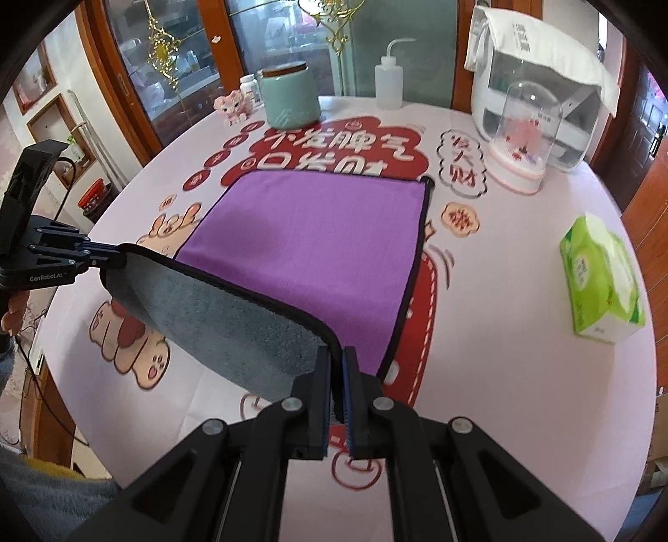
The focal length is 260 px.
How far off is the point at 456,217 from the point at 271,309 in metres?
0.251

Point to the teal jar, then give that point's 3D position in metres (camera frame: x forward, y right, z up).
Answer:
(289, 94), at (0.368, -0.083, 0.356)

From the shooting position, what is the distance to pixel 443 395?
187 millimetres

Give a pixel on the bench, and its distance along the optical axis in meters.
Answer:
[521, 375], 0.181 meters

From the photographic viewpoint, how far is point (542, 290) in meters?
0.219

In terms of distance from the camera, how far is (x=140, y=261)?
0.660ft

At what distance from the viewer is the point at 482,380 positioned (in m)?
0.187

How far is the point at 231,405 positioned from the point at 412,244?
240 mm

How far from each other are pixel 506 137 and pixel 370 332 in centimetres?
35.7

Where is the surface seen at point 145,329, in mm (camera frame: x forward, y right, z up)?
(247, -231, -52)

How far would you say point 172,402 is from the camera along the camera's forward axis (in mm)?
202

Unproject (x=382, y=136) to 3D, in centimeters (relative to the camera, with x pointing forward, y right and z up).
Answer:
(39.6, 8.6, 27.1)

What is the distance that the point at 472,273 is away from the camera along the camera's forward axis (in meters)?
0.240

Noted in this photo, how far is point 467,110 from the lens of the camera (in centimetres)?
45.9

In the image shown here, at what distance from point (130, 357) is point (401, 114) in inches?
25.45

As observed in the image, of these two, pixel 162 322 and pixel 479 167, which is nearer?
pixel 162 322

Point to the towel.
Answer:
(309, 246)

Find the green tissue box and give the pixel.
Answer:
[603, 277]

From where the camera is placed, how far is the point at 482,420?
0.555ft

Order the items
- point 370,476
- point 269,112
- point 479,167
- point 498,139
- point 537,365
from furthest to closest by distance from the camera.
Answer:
point 269,112
point 479,167
point 498,139
point 537,365
point 370,476

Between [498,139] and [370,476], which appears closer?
[370,476]
